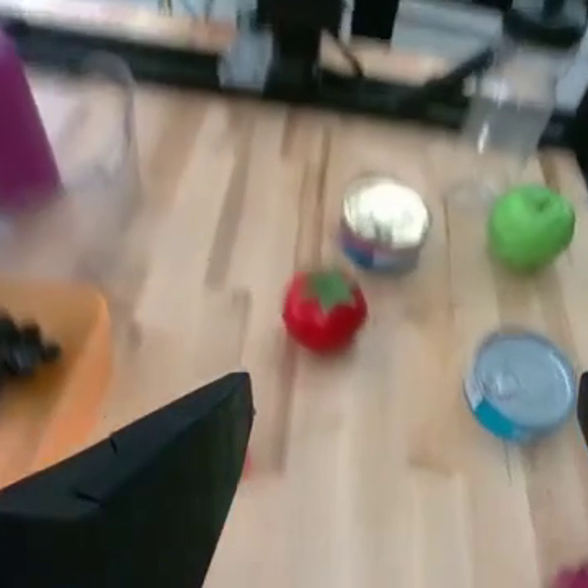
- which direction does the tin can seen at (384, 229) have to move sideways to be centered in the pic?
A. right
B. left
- B
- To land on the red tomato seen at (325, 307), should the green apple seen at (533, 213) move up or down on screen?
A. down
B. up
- A
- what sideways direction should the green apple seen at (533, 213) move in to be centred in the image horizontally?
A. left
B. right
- A
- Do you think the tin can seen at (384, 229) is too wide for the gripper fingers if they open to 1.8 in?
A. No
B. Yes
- B
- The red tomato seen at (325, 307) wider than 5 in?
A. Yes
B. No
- B
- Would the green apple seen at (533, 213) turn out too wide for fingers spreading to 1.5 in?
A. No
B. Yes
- B
